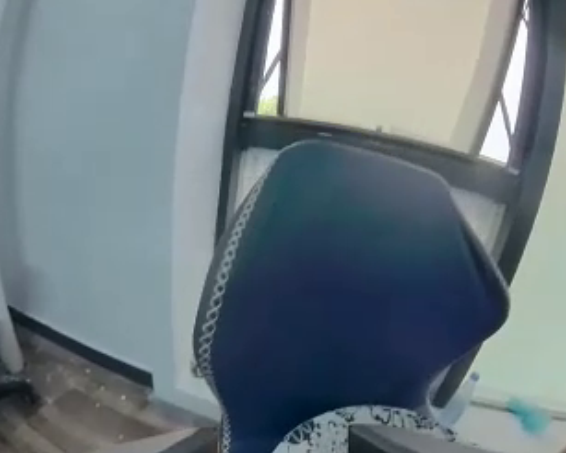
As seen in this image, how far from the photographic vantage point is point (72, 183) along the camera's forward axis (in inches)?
28.63

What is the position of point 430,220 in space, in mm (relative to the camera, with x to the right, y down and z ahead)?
(201, -15, 363)

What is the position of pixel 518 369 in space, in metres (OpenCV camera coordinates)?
(0.920, 0.492, 0.786)

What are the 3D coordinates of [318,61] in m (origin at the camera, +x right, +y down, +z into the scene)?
(0.131, -0.630, 1.027)

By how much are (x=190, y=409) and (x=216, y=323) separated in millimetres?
768

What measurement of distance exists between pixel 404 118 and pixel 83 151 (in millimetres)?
1073

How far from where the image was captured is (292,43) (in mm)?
1017

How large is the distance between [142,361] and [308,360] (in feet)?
2.424

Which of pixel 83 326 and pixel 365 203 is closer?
pixel 365 203

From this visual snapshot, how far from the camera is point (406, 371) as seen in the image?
35.2 centimetres

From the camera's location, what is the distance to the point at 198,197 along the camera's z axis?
0.766 m

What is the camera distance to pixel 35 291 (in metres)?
0.876

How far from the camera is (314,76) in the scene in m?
1.055

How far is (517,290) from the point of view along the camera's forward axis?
771 millimetres

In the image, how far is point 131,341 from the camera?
76.6 centimetres

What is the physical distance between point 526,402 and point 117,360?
5.312ft

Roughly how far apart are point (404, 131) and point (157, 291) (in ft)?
3.382

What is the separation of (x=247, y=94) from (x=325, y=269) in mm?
732

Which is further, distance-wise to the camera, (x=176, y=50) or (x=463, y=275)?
(x=176, y=50)

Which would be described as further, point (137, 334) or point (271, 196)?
point (137, 334)

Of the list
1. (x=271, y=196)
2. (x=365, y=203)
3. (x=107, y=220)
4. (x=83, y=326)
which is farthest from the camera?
(x=83, y=326)

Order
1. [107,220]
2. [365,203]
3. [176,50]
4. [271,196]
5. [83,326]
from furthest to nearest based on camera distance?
[83,326] > [107,220] > [176,50] > [365,203] > [271,196]

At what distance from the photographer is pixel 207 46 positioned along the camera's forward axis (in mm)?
653
